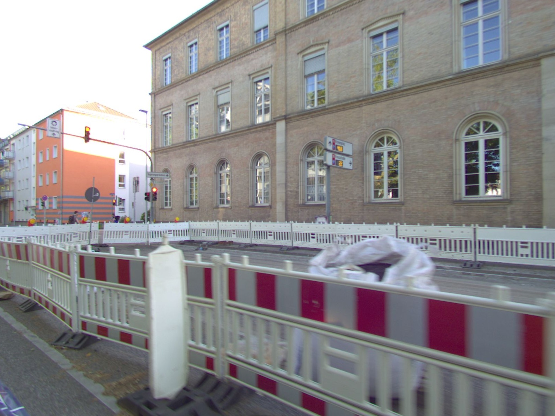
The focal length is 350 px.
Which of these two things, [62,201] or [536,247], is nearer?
[536,247]

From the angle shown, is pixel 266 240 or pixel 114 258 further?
pixel 266 240

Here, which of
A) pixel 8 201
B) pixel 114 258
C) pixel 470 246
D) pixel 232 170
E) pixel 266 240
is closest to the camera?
pixel 470 246

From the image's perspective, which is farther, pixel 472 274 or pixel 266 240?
pixel 266 240

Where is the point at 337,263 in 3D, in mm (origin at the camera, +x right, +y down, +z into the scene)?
(1912, 1732, 11182)

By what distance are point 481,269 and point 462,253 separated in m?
0.91

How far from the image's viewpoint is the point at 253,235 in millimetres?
15128

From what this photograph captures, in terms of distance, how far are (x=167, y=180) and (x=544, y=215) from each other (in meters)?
20.9

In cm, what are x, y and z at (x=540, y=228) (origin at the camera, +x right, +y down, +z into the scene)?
(774, 58, 1051)

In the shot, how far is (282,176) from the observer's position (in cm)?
1668

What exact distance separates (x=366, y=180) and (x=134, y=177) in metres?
34.5

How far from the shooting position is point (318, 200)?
740 inches

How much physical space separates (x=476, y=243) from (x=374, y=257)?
2888mm

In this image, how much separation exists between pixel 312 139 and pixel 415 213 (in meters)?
5.52

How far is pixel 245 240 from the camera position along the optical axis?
15455 mm

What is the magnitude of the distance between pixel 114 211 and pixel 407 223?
117ft

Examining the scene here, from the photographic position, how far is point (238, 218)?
19.1m

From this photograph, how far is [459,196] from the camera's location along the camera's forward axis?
11888 millimetres

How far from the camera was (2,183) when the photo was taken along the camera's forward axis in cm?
5255

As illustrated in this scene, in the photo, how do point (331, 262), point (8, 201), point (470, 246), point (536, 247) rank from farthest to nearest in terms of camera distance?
point (8, 201)
point (331, 262)
point (470, 246)
point (536, 247)

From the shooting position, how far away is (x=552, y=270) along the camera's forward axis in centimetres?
863

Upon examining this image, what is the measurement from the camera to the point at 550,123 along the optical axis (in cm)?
1029

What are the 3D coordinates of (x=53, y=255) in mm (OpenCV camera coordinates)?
(-8531, 1758, 12828)
